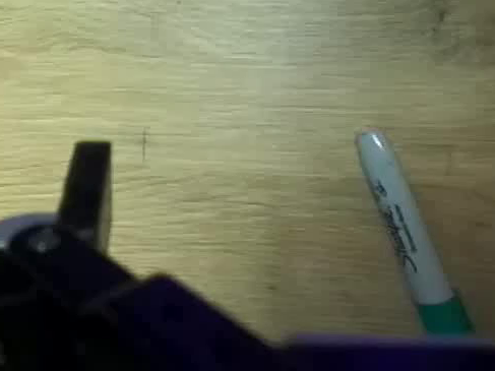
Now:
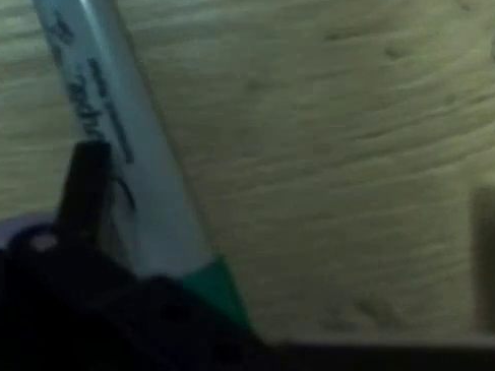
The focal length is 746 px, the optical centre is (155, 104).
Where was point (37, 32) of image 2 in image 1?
[377, 174]
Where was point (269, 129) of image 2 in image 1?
[483, 248]
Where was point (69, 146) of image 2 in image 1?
[380, 231]
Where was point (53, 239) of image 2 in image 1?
on the gripper
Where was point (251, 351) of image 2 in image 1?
on the gripper
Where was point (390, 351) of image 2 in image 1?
on the gripper
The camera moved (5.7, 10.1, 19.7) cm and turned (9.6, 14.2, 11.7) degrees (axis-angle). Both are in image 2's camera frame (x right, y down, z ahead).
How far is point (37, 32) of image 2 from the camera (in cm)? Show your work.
In image 1: (377, 174)
Lens distortion: small
Without the rotation = (377, 174) rotated by (-9.6, -14.2, -11.7) degrees = (212, 269)
Disparity in y = 269 - 32 = 237 px
Pixels from centre = 269 - 104 = 165 px
Depth = (focal length × move down - pixels from centre × move ahead) / disparity = (746 × 10.1 - 165 × 19.7) / 237 = (7534.6 - 3250.5) / 237 = 4284.1 / 237 = 18.1 cm
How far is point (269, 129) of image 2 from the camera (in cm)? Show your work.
In image 1: (483, 248)
Lens distortion: small
Without the rotation = (483, 248) rotated by (-9.6, -14.2, -11.7) degrees = (323, 316)
Disparity in y = 316 - 129 = 187 px
Pixels from centre = 316 - 104 = 212 px
Depth = (focal length × move down - pixels from centre × move ahead) / disparity = (746 × 10.1 - 212 × 19.7) / 187 = (7534.6 - 4176.4) / 187 = 3358.2 / 187 = 18.0 cm
